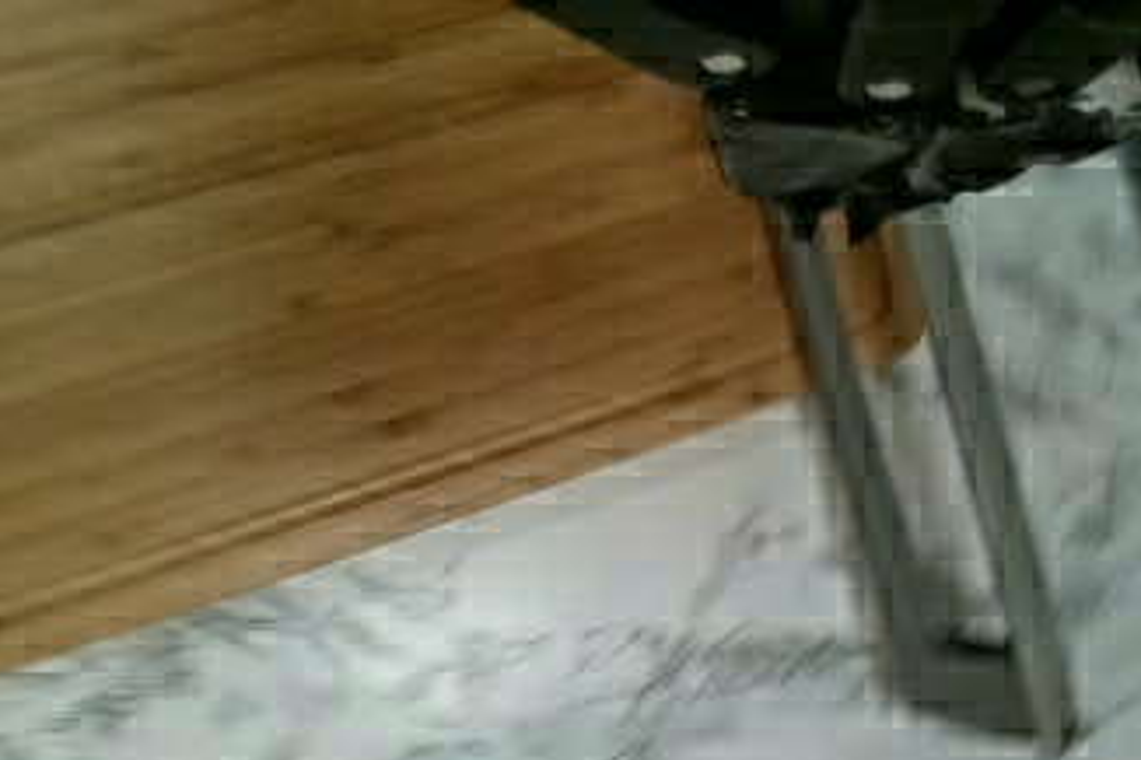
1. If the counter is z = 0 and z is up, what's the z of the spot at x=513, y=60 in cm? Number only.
1.8
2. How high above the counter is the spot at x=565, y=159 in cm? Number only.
1.8
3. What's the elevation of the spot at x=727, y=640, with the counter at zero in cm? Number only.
0.0
